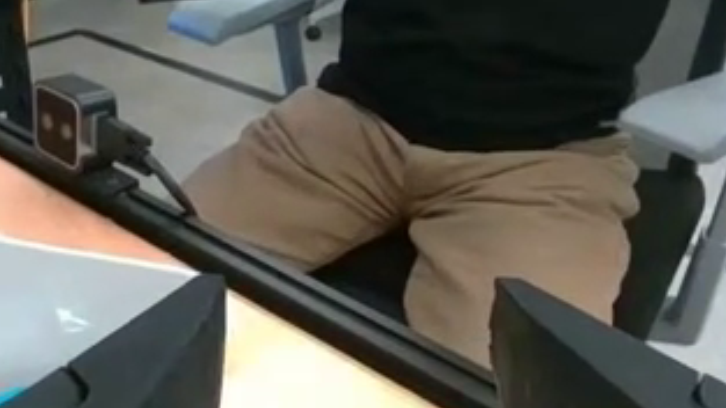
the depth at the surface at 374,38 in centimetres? About 68.6 cm
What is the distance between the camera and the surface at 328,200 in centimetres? About 72.1 cm
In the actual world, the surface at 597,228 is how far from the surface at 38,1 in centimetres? About 375.5 cm
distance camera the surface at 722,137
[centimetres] About 67.1 cm
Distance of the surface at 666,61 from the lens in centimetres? About 87.5 cm
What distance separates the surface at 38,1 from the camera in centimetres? About 372.9 cm
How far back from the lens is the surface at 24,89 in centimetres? About 86.6 cm
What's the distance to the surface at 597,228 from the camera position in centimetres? About 67.2 cm
